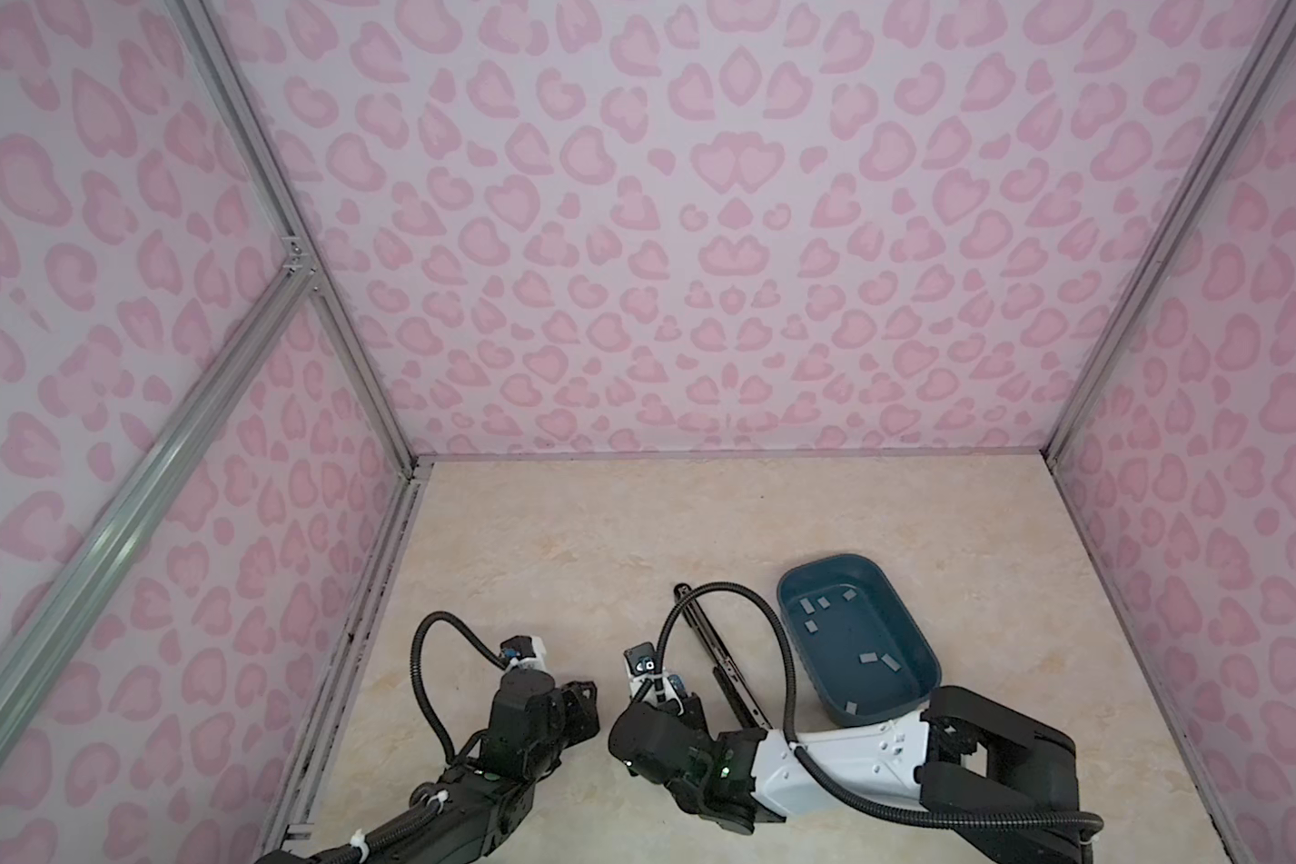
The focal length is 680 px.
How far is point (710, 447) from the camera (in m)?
1.26
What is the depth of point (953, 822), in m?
0.47
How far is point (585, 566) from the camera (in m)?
1.09
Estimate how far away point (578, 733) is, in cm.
80.8
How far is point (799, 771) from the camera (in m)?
0.57
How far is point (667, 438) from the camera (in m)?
1.24
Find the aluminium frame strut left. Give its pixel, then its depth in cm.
(75, 607), 57.6 cm
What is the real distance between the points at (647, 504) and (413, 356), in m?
0.45
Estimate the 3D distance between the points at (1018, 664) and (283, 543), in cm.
104.5
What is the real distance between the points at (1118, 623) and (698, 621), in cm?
64.9
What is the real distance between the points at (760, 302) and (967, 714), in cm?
72.4
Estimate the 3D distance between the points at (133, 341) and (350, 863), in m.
0.57
